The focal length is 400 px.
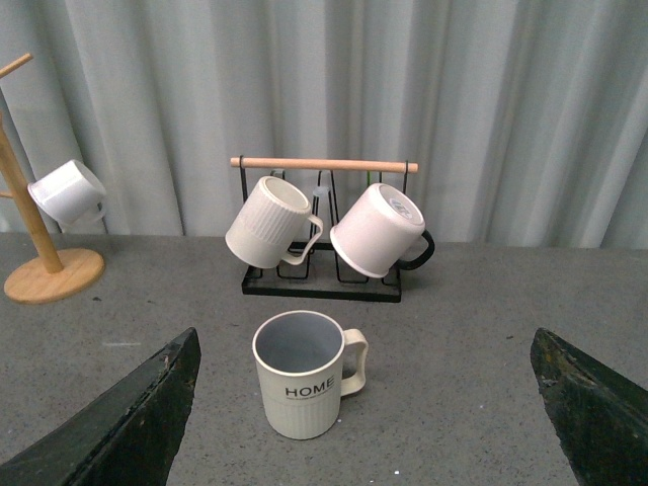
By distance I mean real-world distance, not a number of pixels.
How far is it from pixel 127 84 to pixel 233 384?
17.77 inches

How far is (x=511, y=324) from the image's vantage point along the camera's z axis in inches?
20.51

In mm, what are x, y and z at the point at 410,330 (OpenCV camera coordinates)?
(110, 106, 515)

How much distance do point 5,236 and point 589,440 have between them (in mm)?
907

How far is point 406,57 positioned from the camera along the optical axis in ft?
1.851

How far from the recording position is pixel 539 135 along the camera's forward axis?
627mm

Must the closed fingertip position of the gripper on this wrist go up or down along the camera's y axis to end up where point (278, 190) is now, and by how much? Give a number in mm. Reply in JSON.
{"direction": "up", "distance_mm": 95}

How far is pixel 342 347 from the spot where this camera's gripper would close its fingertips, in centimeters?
26.9

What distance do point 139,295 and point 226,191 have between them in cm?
21.8

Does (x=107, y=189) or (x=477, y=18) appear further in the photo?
(x=107, y=189)

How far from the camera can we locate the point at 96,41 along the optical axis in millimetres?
544

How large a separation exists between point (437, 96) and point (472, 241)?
257 mm

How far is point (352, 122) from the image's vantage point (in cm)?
65.2

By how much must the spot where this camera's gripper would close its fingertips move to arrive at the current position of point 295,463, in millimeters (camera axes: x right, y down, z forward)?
(-35, 174, 265)

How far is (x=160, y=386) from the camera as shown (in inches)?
3.06

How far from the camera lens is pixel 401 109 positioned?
60.4 centimetres

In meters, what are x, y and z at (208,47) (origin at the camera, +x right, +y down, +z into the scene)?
(-0.162, -0.279, 0.556)

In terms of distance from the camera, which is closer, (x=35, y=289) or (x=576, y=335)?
(x=576, y=335)

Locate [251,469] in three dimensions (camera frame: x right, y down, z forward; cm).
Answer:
(-6.6, 19.9, 36.0)

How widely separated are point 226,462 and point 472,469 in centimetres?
22.2

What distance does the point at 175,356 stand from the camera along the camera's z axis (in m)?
0.084

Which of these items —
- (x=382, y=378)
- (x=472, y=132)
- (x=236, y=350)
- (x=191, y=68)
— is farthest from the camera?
(x=472, y=132)

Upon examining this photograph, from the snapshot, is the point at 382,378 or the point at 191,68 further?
the point at 191,68

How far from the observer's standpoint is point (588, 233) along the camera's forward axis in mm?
686

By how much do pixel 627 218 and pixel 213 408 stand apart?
2.347 feet

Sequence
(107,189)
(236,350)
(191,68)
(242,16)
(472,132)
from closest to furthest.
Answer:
(236,350) → (242,16) → (191,68) → (472,132) → (107,189)

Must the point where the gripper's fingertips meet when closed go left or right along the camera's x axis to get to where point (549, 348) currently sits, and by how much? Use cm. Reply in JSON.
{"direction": "right", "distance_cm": 4.4}
